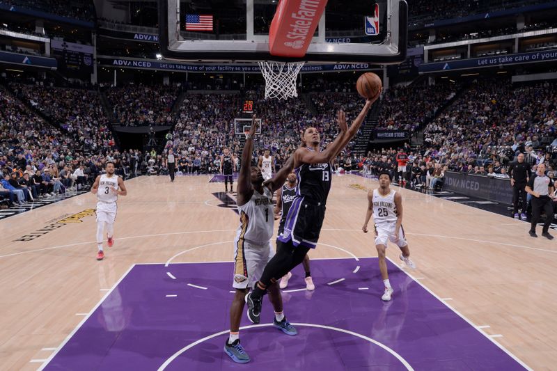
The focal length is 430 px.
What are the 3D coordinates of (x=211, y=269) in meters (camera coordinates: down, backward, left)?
(1.37, -7.07, 1.10)

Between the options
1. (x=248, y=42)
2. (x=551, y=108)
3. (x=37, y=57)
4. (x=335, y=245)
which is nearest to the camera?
(x=248, y=42)

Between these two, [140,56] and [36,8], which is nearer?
[36,8]

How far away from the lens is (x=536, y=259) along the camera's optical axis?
7.66 metres

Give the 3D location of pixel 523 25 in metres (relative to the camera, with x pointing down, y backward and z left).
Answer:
(-12.35, -33.25, -18.88)

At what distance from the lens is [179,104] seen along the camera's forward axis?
123ft

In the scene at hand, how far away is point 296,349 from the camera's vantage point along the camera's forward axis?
4195mm

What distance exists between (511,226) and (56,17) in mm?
34355

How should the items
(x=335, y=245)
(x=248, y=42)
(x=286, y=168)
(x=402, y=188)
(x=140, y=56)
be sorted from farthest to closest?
(x=140, y=56), (x=402, y=188), (x=335, y=245), (x=248, y=42), (x=286, y=168)

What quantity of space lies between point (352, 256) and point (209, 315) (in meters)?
3.52

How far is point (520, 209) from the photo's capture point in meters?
13.1

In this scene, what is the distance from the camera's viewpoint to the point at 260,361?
13.0ft

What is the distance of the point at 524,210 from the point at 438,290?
772cm

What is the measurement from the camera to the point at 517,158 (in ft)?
36.6

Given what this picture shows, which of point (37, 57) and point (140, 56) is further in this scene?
point (140, 56)

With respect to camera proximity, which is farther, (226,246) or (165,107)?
(165,107)

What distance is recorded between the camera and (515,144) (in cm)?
2183

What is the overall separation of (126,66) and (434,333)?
37087 millimetres

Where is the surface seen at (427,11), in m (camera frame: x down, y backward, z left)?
(-14.71, -36.44, -12.62)

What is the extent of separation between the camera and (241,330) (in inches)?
183

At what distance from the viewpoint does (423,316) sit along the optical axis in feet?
16.5

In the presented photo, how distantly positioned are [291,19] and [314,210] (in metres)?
4.00

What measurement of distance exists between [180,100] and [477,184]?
27970 millimetres
